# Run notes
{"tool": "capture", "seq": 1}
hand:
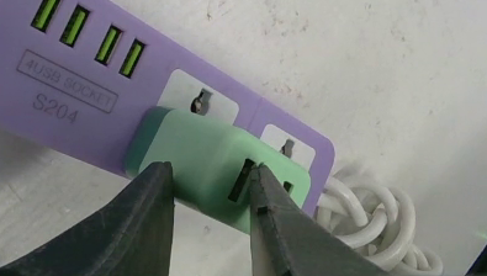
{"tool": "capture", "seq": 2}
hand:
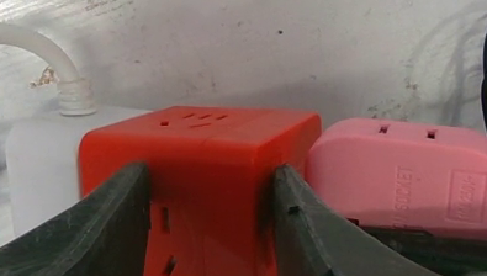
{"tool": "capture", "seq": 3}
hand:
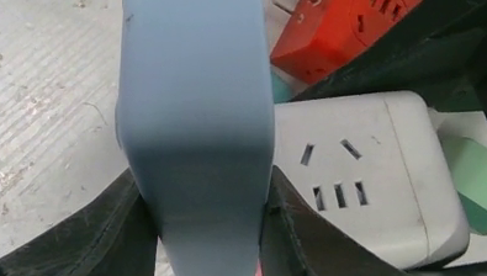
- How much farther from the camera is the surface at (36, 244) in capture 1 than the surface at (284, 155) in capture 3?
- 31 mm.
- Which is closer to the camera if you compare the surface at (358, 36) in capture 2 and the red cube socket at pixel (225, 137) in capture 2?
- The red cube socket at pixel (225, 137) in capture 2.
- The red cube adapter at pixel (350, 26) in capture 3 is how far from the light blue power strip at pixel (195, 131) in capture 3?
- ~169 mm.
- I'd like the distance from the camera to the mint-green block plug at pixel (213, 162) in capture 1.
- ~149 mm.
